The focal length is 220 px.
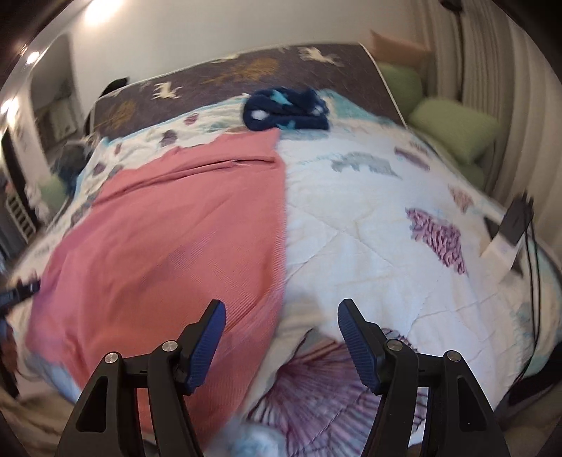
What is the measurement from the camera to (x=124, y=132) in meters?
0.95

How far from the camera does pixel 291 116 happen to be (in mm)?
436

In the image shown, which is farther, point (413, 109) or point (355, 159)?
point (413, 109)

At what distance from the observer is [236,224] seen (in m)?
0.20

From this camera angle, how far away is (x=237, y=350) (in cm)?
12.1

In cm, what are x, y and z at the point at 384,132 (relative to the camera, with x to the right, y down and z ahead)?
(32.5, -36.6, 57.0)

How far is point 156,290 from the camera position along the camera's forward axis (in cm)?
15.6

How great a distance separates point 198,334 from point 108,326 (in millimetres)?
132

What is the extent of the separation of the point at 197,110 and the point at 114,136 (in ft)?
2.22

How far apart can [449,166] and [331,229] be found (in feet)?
2.12

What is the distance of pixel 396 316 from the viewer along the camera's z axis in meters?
0.13

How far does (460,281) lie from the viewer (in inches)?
5.48

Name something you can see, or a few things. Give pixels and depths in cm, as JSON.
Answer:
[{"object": "quilt", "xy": [352, 229], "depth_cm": 18.6}]

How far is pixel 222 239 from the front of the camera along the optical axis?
7.36 inches

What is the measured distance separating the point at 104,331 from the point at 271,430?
0.16 m

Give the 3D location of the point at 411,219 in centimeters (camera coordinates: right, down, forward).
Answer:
(13.5, -2.9, 19.8)

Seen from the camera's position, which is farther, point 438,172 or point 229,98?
point 229,98

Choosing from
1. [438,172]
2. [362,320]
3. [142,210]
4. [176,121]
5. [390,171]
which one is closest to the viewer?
[362,320]
